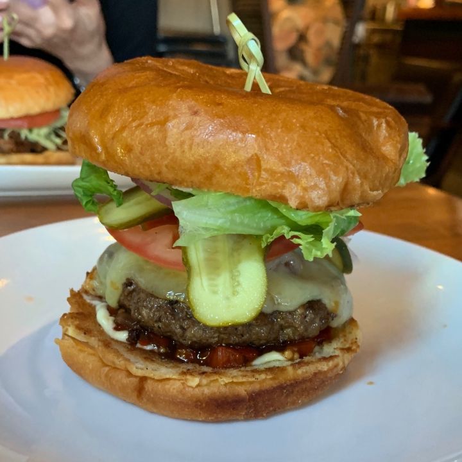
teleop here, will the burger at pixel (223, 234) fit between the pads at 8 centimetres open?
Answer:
No.
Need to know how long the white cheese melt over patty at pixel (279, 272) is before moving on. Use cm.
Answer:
About 9.2 centimetres.
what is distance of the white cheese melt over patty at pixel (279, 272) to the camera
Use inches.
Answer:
About 12.6 inches.
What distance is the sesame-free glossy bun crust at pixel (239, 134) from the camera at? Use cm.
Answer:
About 27.9 centimetres.
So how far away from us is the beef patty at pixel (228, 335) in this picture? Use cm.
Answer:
About 31.0 centimetres.
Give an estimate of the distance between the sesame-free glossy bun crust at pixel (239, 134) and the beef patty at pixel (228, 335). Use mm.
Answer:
About 74 millimetres.
